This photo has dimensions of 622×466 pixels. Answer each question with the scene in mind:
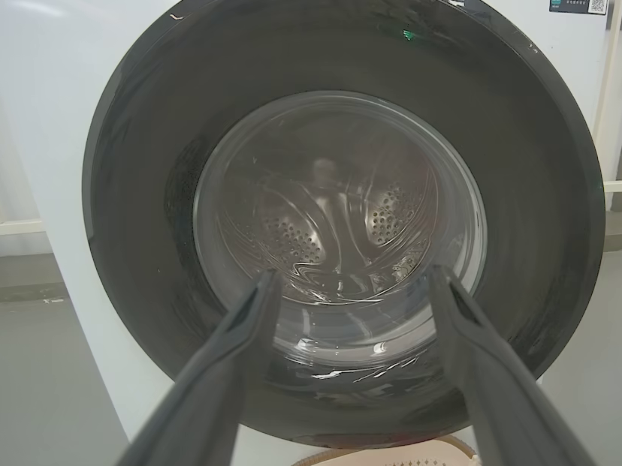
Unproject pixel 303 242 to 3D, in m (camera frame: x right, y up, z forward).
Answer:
(-0.006, -0.013, 0.460)

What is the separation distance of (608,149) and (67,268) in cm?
192.9

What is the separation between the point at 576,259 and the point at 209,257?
1.281 ft

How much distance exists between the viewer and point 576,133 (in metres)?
0.270

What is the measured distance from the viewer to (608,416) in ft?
2.150

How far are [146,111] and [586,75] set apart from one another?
0.459m

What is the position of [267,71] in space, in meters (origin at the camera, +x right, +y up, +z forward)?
(-0.037, 0.145, 0.339)

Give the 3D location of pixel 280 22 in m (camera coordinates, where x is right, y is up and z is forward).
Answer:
(-0.023, 0.172, 0.305)

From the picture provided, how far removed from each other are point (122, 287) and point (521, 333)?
0.425 meters

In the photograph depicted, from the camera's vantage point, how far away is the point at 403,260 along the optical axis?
0.453m

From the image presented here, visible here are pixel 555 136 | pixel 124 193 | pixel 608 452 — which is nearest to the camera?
pixel 555 136

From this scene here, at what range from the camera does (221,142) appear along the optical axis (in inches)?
15.48

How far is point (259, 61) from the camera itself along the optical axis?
0.331 meters

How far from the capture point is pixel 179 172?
395 millimetres

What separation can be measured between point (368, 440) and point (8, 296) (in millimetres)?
1492

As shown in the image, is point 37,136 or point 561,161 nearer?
point 561,161

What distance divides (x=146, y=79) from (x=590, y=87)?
459 mm

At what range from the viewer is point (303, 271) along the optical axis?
1.548 feet

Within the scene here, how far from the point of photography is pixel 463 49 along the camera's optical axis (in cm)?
28.1

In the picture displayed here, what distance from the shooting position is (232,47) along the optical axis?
323 millimetres

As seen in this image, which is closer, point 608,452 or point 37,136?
point 37,136

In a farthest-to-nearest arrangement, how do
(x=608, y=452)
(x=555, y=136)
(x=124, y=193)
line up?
1. (x=608, y=452)
2. (x=124, y=193)
3. (x=555, y=136)
